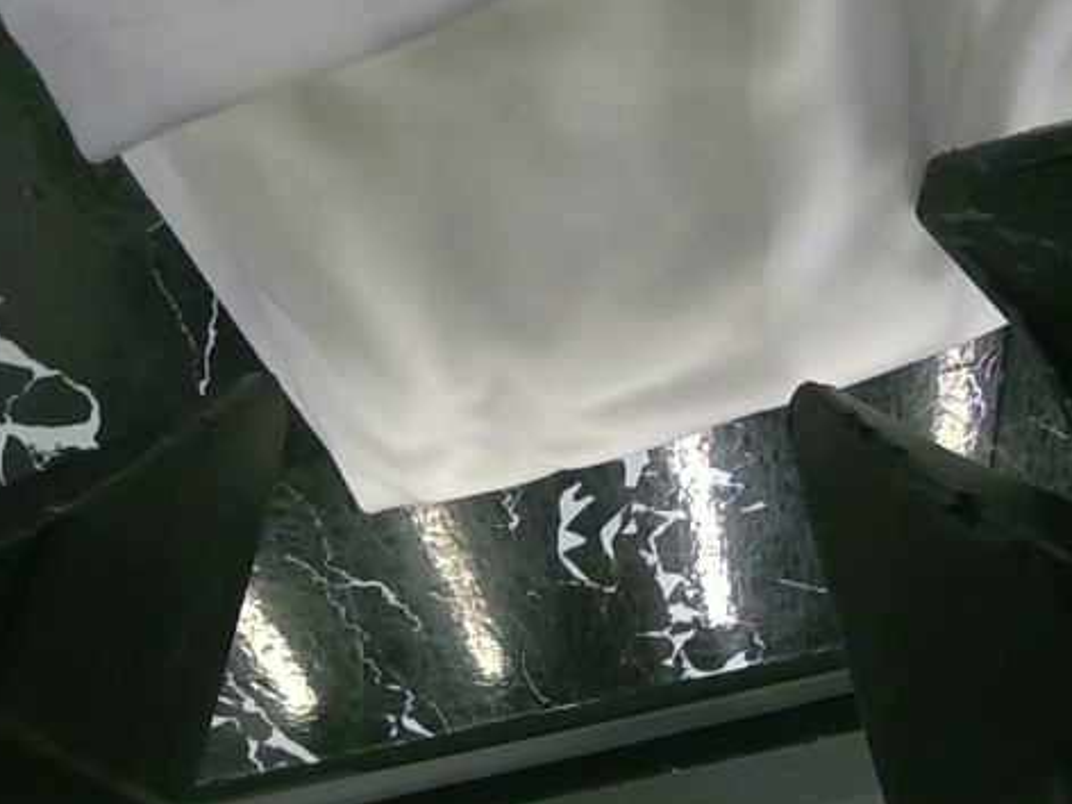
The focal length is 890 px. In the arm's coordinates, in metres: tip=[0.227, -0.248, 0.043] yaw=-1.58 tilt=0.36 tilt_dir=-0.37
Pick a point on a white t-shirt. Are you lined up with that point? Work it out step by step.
White t-shirt: at (568, 53)
Where the gripper would land: (524, 342)
Offset right in the picture ≈ 0.008 m
Offset up in the picture ≈ 0.053 m
Picture right, in the arm's axes = (cos(yaw), sin(yaw)) = (cos(-1.58), sin(-1.58)) = (-0.009, -1.000)
Picture up, in the arm's axes = (-sin(yaw), cos(yaw)) = (1.000, -0.009)
Move = offset right · picture right + offset up · picture up = 0.008 · (-0.009, -1.000) + 0.053 · (1.000, -0.009) = (0.053, -0.008) m
New position = tip + move = (0.227, -0.248) + (0.053, -0.008) = (0.280, -0.256) m
Distance to move = √(0.053² + (-0.008)²) = 0.054 m
Lined up (within 0.02 m)? 0.054 ≥ 0.02, so no
